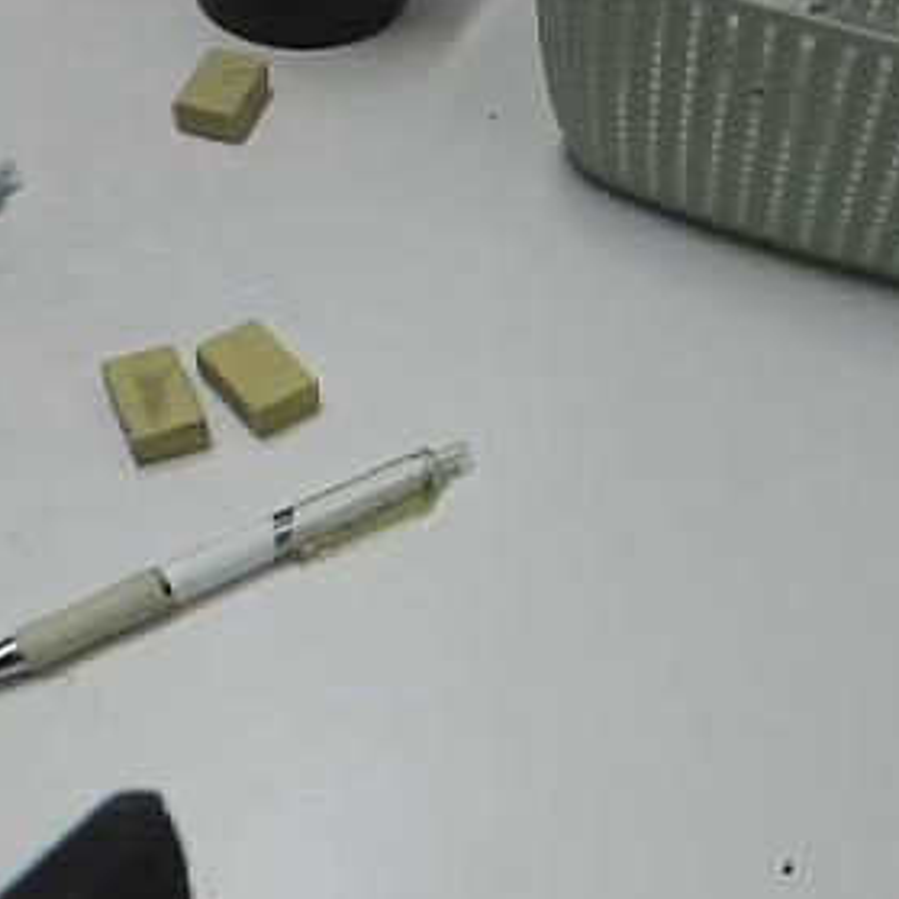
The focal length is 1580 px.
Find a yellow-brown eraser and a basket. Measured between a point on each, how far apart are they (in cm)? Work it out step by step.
Yellow-brown eraser: at (249, 368), depth ~ 45.1 cm
Basket: at (887, 69), depth ~ 43.9 cm
Offset across the image ~ 19.7 cm
Depth offset = 45.1 - 43.9 = 1.2 cm
Straight-line distance = sqrt(offset across the image**2 + depth offset**2) = sqrt(19.7**2 + 1.2**2) = 19.7 cm
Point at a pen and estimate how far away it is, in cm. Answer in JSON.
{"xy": [394, 491], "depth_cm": 43.6}
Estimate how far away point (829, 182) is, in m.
0.479
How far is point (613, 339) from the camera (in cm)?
48.6
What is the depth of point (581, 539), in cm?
43.6
